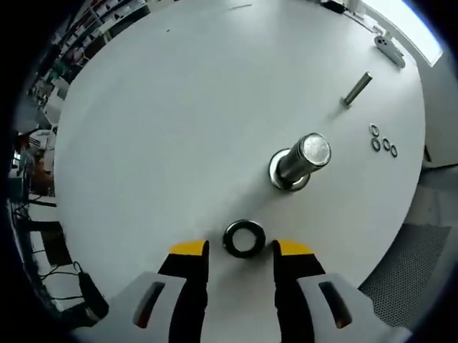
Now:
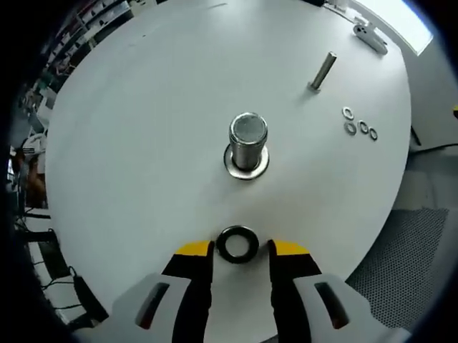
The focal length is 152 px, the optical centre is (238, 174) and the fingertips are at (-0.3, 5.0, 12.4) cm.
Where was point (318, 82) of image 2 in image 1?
[351, 98]
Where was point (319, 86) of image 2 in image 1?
[351, 101]
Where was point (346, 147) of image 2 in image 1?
[370, 162]
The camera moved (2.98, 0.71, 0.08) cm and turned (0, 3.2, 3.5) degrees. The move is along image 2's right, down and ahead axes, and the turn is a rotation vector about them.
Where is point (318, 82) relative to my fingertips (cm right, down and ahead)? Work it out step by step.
Match in image 1: (351, 98)
Lens distortion: too large to triangulate
Estimated depth: about 13.3 cm
Right of the camera: about 9.2 cm
Down from the camera: about -10.6 cm
Offset = (right, down, depth) - fingertips = (9.2, -10.6, 13.3) - (-0.3, 5.0, 12.4) = (9.5, -15.6, 0.9) cm
Between the fingers? no
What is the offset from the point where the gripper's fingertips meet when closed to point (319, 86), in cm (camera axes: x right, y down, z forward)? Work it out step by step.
Match in image 1: (351, 101)
Lens distortion: too large to triangulate
Estimated depth: about 13.8 cm
Right of the camera: about 9.5 cm
Down from the camera: about -10.4 cm
Offset = (right, down, depth) - fingertips = (9.5, -10.4, 13.8) - (-0.3, 5.0, 12.4) = (9.8, -15.4, 1.4) cm
Between the fingers? no
